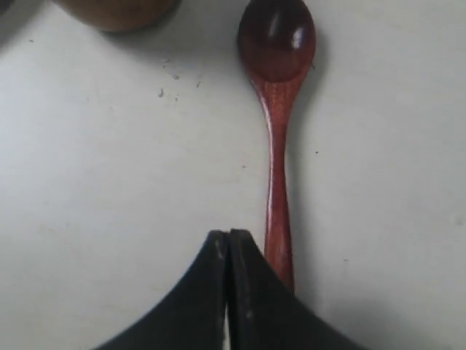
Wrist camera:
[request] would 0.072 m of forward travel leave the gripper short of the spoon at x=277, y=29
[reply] Yes.
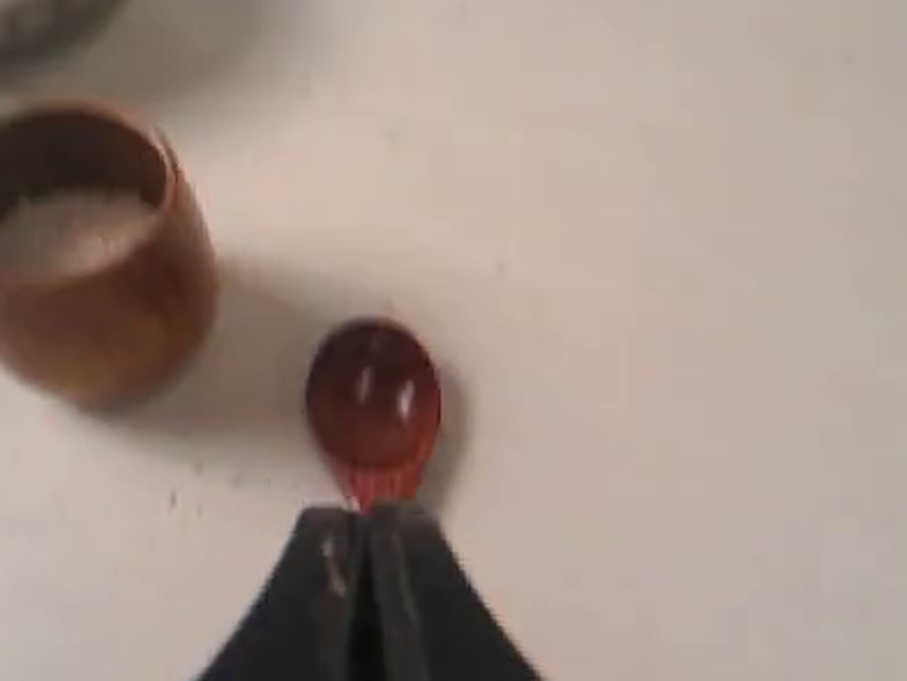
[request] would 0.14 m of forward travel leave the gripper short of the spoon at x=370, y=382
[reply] Yes.
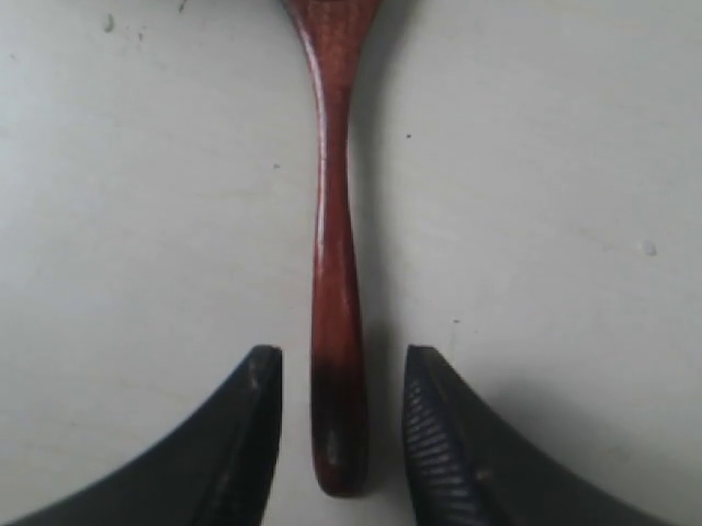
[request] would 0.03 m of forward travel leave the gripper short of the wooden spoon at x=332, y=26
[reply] Yes.
